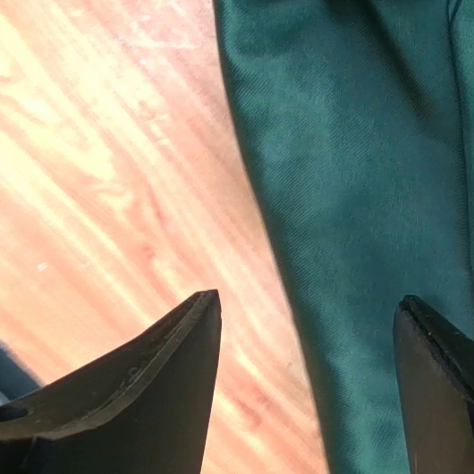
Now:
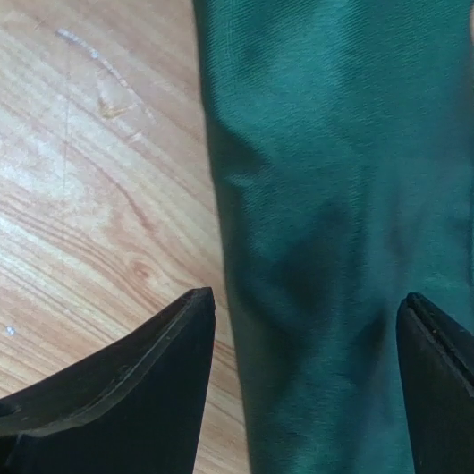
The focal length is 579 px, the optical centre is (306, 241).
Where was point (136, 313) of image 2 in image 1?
[138, 282]
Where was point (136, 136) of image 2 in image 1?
[164, 140]
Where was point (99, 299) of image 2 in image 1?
[112, 263]
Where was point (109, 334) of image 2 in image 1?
[116, 293]
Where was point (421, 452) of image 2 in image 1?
on the gripper
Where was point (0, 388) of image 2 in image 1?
[29, 305]
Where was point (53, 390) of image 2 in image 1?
on the gripper
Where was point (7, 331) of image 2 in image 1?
[40, 266]
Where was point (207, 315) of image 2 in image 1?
on the gripper
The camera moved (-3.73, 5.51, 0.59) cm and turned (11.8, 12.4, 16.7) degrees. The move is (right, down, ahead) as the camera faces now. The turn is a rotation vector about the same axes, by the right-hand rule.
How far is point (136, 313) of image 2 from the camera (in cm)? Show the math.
Match in image 1: (138, 282)
Lens distortion: small
With the camera's turn undone = (138, 282) rotated by (-11.8, -12.4, -16.7) degrees = (21, 488)
Disparity in y = 488 - 313 = 175 px
Pixels from centre = 488 - 241 = 247 px
Depth = (focal length · move down - pixels from centre · move ahead) / disparity = (579 · 5.51 - 247 · 0.59) / 175 = (3190.29 - 145.73) / 175 = 3044.56 / 175 = 17.4 cm
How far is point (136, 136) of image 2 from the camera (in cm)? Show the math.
Match in image 1: (164, 140)
Lens distortion: small
With the camera's turn undone = (164, 140) rotated by (-11.8, -12.4, -16.7) degrees = (17, 323)
Disparity in y = 323 - 136 = 187 px
Pixels from centre = 323 - 241 = 82 px
Depth = (focal length · move down - pixels from centre · move ahead) / disparity = (579 · 5.51 - 82 · 0.59) / 187 = (3190.29 - 48.38) / 187 = 3141.91 / 187 = 16.8 cm
